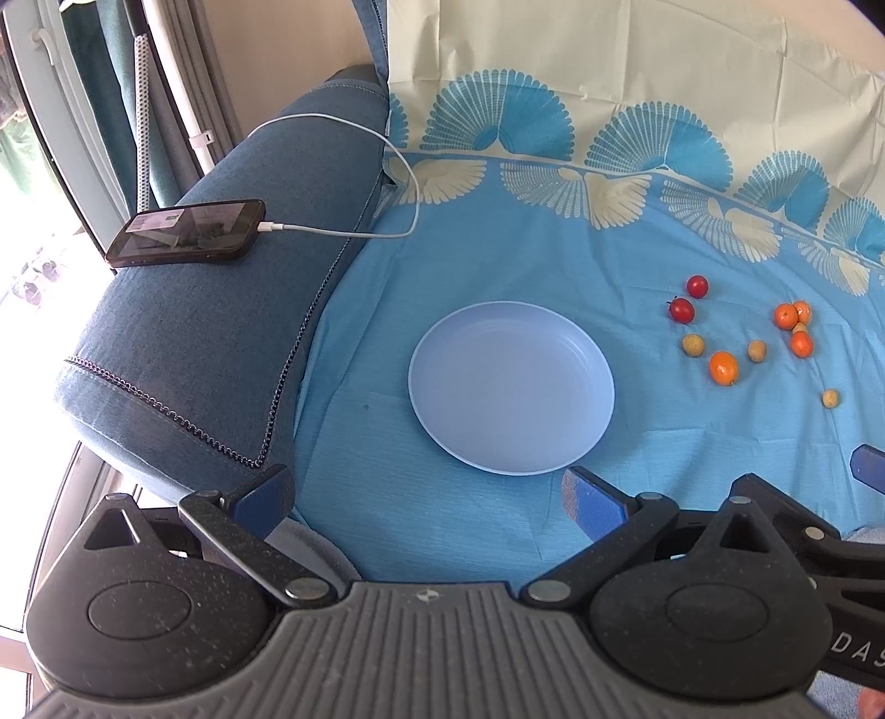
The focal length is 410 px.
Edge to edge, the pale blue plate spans 19.5 centimeters.
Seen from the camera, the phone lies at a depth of 30.6 centimeters.
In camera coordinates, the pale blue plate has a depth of 35.9 centimeters.
